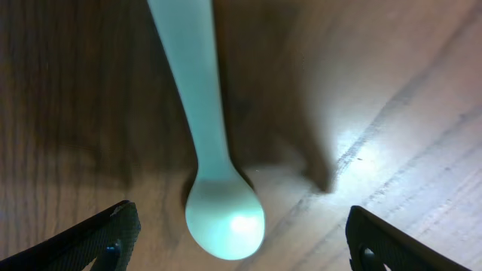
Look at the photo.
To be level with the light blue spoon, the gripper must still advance 6 mm.
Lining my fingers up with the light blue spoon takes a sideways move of 6 mm left.
